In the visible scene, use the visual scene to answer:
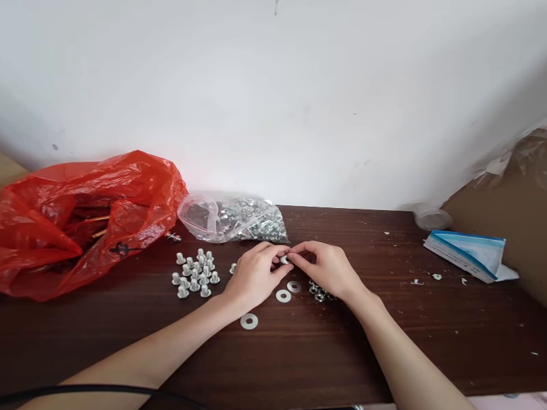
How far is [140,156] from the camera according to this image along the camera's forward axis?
1.042 ft

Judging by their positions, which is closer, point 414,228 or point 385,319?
point 385,319

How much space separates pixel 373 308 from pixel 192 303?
9.05 inches

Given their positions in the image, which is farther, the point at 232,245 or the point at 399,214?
the point at 399,214

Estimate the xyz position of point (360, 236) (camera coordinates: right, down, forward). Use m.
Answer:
(0.176, 0.085, 0.454)

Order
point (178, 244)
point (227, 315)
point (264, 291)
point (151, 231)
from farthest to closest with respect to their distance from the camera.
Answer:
point (178, 244), point (151, 231), point (264, 291), point (227, 315)

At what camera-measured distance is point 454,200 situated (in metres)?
0.53

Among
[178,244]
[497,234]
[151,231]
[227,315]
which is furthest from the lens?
[497,234]

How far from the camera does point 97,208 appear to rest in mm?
411

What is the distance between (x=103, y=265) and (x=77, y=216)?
186 mm

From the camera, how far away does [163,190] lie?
0.32 meters

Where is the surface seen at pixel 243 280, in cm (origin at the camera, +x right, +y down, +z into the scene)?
(-3.8, 12.4, 27.1)

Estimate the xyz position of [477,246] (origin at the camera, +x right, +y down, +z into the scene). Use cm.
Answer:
(35.9, 9.7, 40.0)

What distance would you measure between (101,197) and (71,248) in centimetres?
17.0

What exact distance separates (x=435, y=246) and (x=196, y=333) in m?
0.45

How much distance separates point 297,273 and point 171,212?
23.0 centimetres

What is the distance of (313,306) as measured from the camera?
302mm

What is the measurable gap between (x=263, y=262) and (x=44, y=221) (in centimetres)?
30.0

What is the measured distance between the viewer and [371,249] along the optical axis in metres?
0.42

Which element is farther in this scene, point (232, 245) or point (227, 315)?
point (232, 245)

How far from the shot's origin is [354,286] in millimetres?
272

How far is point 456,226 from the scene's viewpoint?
1.736ft

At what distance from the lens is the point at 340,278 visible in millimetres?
277
